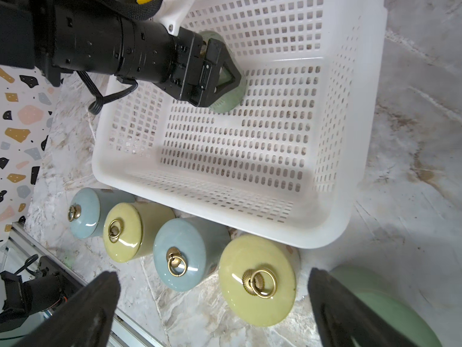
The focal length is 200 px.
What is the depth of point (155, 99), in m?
0.381
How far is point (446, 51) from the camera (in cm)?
23.0
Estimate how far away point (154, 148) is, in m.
0.390
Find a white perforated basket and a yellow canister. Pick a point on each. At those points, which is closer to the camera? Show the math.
White perforated basket: at (262, 168), depth ≈ 29.9 cm
Yellow canister: at (258, 263), depth ≈ 19.9 cm
Comparison: 19.9 < 29.9
Closer to the camera: yellow canister
